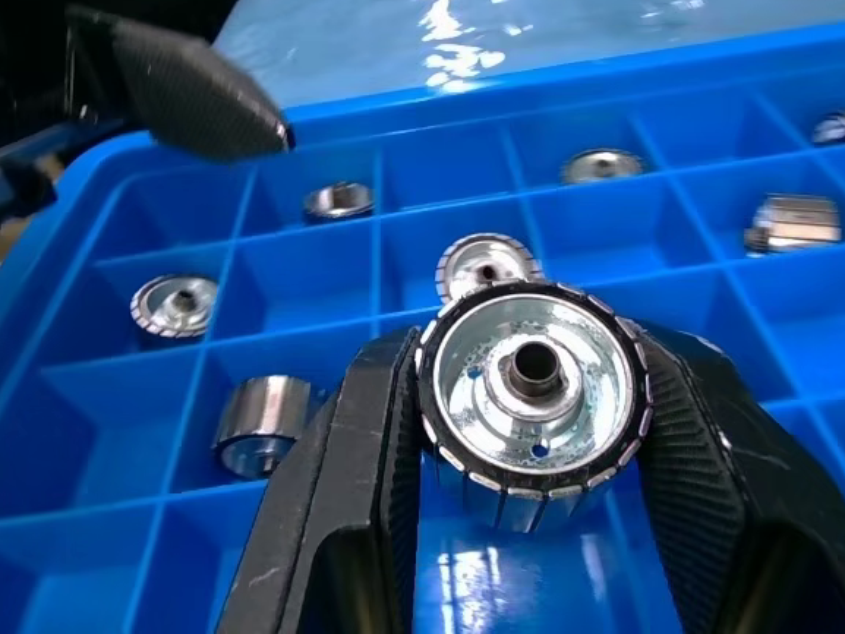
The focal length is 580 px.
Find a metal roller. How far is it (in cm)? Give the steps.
Position in the image: (536, 398)
Opposite edges: (512, 283), (560, 523)
Size in pixels = √((560 − 512)² + (523 − 283)²) = 245 px
Actual size ≈ 3.6 cm
Distance = focal length × actual size ÷ size in pixels = 580 × 3.6 ÷ 245 = 8.5 cm
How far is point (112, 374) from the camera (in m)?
0.18
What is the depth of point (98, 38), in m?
0.13
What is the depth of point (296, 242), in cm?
20.9
